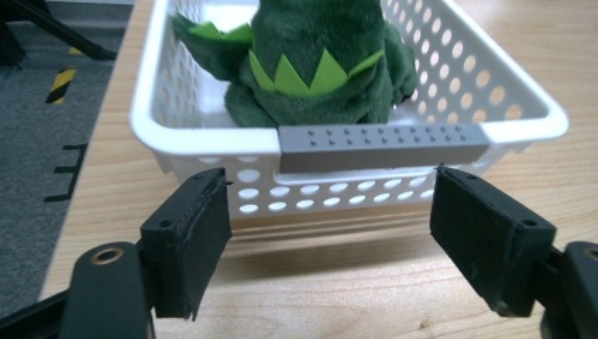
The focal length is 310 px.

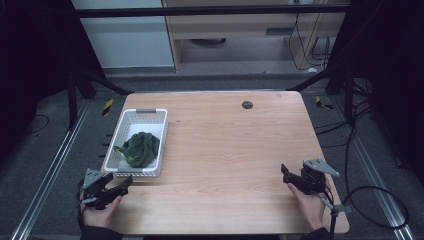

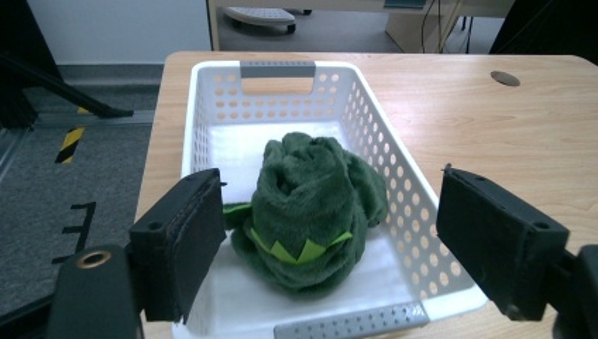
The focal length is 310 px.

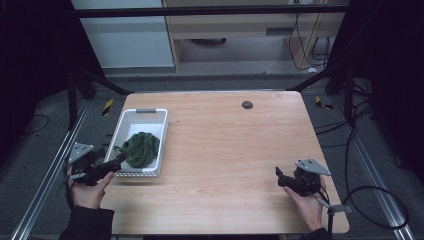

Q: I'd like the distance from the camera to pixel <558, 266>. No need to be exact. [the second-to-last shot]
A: 7 cm.
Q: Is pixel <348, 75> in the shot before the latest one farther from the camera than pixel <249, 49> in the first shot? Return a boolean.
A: True
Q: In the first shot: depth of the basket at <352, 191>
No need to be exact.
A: 15 cm.
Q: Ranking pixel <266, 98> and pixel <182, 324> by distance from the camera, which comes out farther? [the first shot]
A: Pixel <266, 98>.
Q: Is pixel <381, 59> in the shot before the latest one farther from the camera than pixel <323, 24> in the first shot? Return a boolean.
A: True
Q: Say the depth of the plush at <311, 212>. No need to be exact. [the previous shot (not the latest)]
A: 17 cm.
